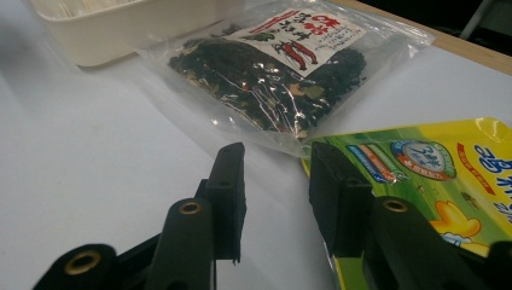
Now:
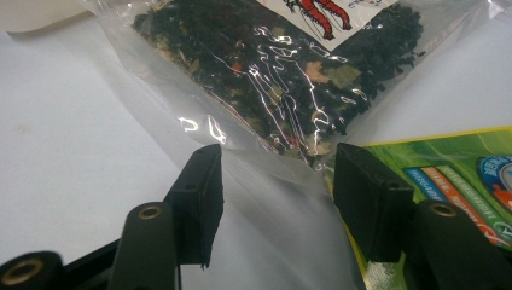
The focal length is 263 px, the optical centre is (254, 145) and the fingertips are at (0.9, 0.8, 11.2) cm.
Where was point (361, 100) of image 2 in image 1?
[326, 106]
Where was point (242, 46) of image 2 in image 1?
[247, 75]
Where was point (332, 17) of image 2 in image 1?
[305, 56]
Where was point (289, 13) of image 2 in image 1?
[276, 54]
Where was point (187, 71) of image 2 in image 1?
[210, 92]
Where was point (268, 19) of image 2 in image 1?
[263, 58]
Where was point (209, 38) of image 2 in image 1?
[225, 70]
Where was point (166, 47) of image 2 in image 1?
[194, 77]
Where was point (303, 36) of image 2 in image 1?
[286, 68]
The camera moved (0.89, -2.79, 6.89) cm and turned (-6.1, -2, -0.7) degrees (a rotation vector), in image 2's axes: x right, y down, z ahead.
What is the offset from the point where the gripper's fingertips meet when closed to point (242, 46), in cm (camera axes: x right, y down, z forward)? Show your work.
Match in image 1: (247, 75)
Lens distortion: small
Without the rotation = (247, 75) rotated by (6.1, 2, 0.7) degrees = (257, 44)
Disparity in x = 257 - 242 = 15 px
Pixels from centre = 257 - 254 = 3 px
Depth = (focal length * move right - pixels from centre * move ahead) / disparity = (263 * 0.89 - 3 * 6.89) / 15 = (234.07 - 20.67) / 15 = 213.4 / 15 = 14.2 cm
Right of the camera = (x - centre x) * depth / focal length = (242 - 254) * 14.2 / 263 = -0.6 cm
Down from the camera = (y - centre y) * depth / focal length = (46 - 145) * 14.2 / 263 = -5.3 cm
Offset = (right, down, depth) - fingertips = (-0.6, -5.3, 14.2) - (0.9, 0.8, 11.2) = (-1.5, -6.1, 3.0) cm
Between the fingers? no
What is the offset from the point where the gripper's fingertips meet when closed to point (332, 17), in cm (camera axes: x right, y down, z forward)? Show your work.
Match in image 1: (305, 56)
Lens distortion: small
Without the rotation = (305, 56) rotated by (6.1, 2, 0.7) degrees = (318, 23)
Disparity in x = 318 - 332 = -14 px
Pixels from centre = 318 - 254 = 64 px
Depth = (focal length * move right - pixels from centre * move ahead) / disparity = (263 * 0.89 - 64 * 6.89) / (-14) = (234.07 - 440.96) / (-14) = -206.89 / (-14) = 14.8 cm
Right of the camera = (x - centre x) * depth / focal length = (332 - 254) * 14.8 / 263 = 4.4 cm
Down from the camera = (y - centre y) * depth / focal length = (17 - 145) * 14.8 / 263 = -7.2 cm
Offset = (right, down, depth) - fingertips = (4.4, -7.2, 14.8) - (0.9, 0.8, 11.2) = (3.5, -8.0, 3.6) cm
Between the fingers? no
